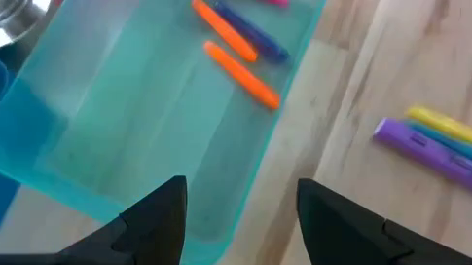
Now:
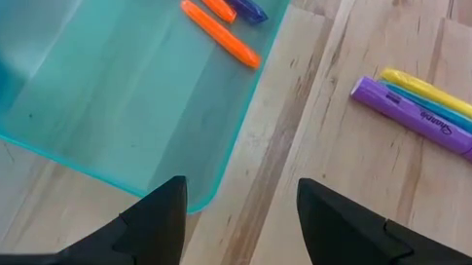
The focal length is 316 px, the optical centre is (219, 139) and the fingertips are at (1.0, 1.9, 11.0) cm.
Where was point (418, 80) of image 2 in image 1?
[449, 118]
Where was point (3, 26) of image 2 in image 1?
[49, 76]
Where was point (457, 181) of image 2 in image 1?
out of view
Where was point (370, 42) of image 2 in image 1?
[397, 77]
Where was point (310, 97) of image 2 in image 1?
[331, 138]
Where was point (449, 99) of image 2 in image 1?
out of view
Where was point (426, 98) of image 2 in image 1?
[457, 139]
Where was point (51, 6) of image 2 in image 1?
[87, 52]
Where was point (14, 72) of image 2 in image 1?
[57, 114]
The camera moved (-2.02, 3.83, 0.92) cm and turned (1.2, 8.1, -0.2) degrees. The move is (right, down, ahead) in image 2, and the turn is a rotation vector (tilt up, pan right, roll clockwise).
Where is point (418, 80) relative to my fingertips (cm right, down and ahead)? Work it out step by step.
Match in image 1: (449, 118)
Lens distortion: small
With the camera's turn undone = (449, 118) rotated by (-1.2, -8.1, 0.2) degrees = (387, 127)
Parallax in y = 127 - 80 = 47 px
Pixels from centre = 127 - 139 = -12 px
Depth = (focal length * move down - pixels from centre * move ahead) / parallax = (316 * 3.83 - (-12) * 0.92) / 47 = (1210.28 - (-11.04)) / 47 = 1221.32 / 47 = 26.0 cm
Right of the camera ≈ 16.6 cm
Down from the camera ≈ -4.9 cm
Offset = (right, down, depth) - fingertips = (16.6, -4.9, 26.0) - (1.0, 1.9, 11.0) = (15.6, -6.8, 15.0) cm
Would the fingertips close on that exact spot? no
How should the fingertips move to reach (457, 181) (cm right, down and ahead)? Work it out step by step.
Match in image 1: out of view, so can't triangulate
Depth ≈ 23.6 cm
Right of the camera ≈ 18.0 cm
Down from the camera ≈ 3.2 cm
Offset = (right, down, depth) - fingertips = (18.0, 3.2, 23.6) - (1.0, 1.9, 11.0) = (17.0, 1.3, 12.6) cm
Would the fingertips close on that exact spot? no
